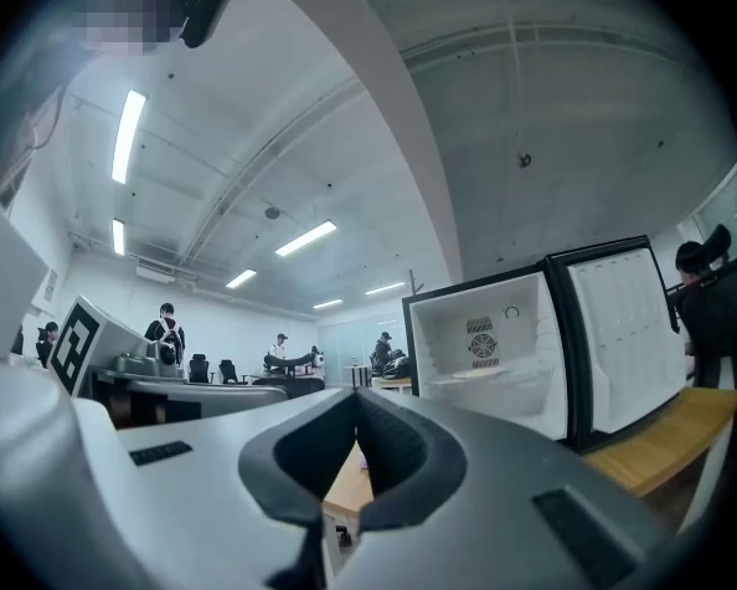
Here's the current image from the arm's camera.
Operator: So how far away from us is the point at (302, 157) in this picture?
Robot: around 203 cm
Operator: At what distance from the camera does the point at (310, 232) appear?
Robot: around 246 cm
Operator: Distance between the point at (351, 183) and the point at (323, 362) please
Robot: around 490 cm
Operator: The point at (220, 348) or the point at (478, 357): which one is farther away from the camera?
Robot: the point at (220, 348)
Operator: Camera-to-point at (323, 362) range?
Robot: around 549 cm
